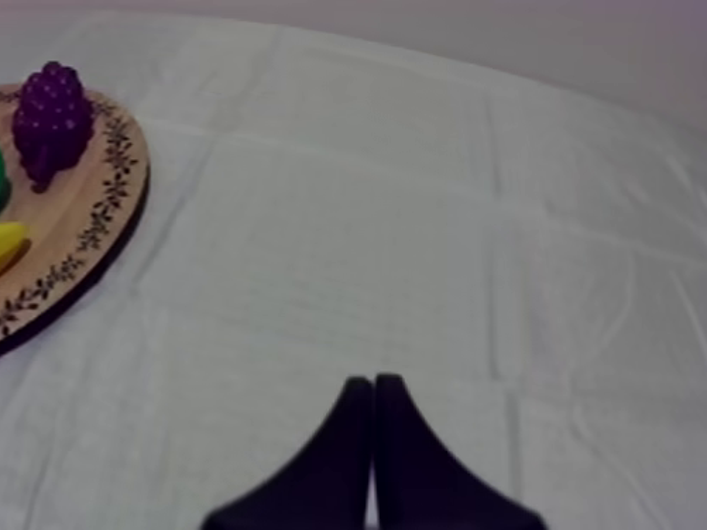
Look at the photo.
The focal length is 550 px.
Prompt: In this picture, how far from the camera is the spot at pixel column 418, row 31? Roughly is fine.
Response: The depth of the spot at pixel column 418, row 31 is 582 mm.

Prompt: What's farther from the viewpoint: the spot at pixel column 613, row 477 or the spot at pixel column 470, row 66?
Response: Of the pair the spot at pixel column 613, row 477 and the spot at pixel column 470, row 66, the one farther out is the spot at pixel column 470, row 66.

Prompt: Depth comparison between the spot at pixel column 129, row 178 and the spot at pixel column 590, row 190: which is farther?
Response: Out of the spot at pixel column 129, row 178 and the spot at pixel column 590, row 190, the one further from the camera is the spot at pixel column 590, row 190.

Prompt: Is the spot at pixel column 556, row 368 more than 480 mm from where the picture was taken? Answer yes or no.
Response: No.

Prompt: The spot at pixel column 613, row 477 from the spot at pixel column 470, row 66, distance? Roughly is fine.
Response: A straight line from the spot at pixel column 613, row 477 to the spot at pixel column 470, row 66 would be 474 mm long.

